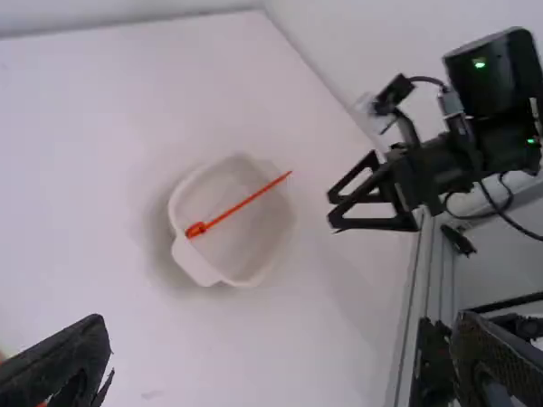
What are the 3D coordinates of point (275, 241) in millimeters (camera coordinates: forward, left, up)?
(482, -6, -51)

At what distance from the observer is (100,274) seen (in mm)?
339

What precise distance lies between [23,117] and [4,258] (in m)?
0.156

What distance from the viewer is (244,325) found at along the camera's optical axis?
0.414 meters

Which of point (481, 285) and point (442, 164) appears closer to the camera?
point (442, 164)

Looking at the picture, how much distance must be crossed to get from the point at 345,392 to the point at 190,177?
0.342 meters

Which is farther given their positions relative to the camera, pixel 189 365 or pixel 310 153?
pixel 310 153

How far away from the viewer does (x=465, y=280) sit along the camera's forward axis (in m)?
0.990

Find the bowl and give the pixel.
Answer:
(213, 266)

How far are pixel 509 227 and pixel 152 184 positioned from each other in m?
0.882

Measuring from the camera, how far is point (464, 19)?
74.5cm

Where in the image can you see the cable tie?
(237, 204)

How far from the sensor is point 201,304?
1.284ft

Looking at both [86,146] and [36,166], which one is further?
[86,146]

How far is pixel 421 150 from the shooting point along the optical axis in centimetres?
34.3

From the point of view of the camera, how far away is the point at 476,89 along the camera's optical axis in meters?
0.310

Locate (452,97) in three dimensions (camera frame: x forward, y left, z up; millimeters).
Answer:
(326, -171, 100)

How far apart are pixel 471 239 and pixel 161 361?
0.882 m

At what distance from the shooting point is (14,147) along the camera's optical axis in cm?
34.4
